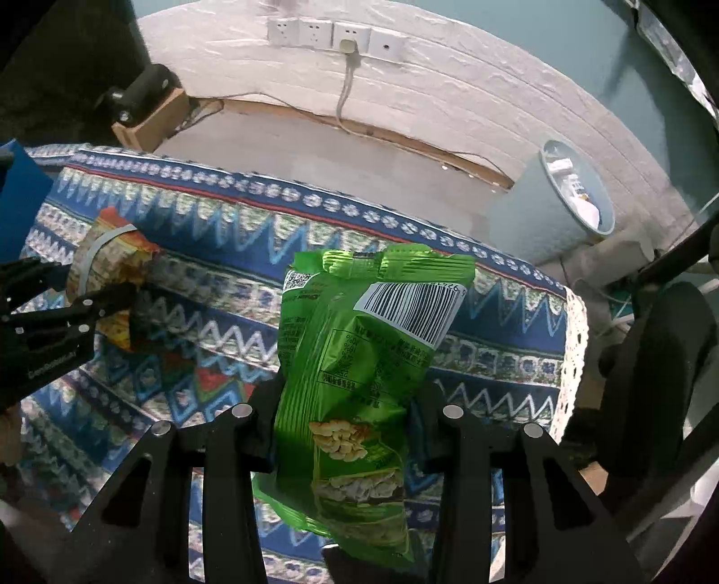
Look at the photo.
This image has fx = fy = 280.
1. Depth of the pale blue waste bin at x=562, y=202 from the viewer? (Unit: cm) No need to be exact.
38 centimetres
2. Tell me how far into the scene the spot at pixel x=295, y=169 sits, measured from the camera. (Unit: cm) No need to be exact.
66 centimetres
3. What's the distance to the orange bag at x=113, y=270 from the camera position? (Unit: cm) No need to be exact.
13 centimetres
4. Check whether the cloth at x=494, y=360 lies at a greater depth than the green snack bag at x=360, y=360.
yes
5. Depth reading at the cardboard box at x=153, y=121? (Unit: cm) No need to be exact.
57 centimetres
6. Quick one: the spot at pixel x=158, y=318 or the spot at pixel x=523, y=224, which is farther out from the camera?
the spot at pixel x=523, y=224
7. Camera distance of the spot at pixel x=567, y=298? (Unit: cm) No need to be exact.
18 centimetres
